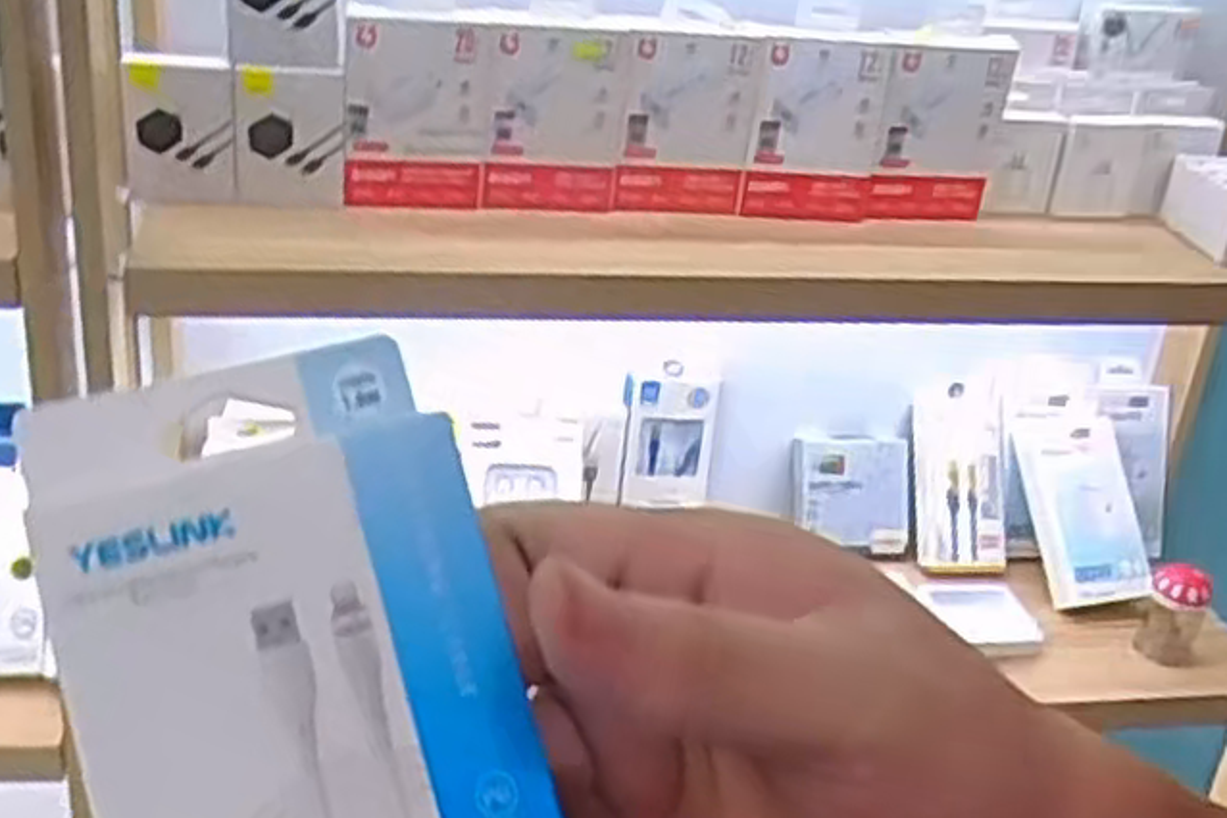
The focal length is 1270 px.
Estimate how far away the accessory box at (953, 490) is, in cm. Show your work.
Opposite edges: (957, 381), (961, 576)
Physical size: about 19.0 cm
Apparent size = sqrt((961 - 957)^2 + (576 - 381)^2) = 195 px
Distance = focal length * physical size / apparent size = 1270 * 19.0 / 195 = 123.7 cm
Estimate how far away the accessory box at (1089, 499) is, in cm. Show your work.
Opposite edges: (1056, 414), (1103, 606)
Physical size: about 18.8 cm
Apparent size = sqrt((1103 - 1056)^2 + (606 - 414)^2) = 198 px
Distance = focal length * physical size / apparent size = 1270 * 18.8 / 198 = 120.6 cm
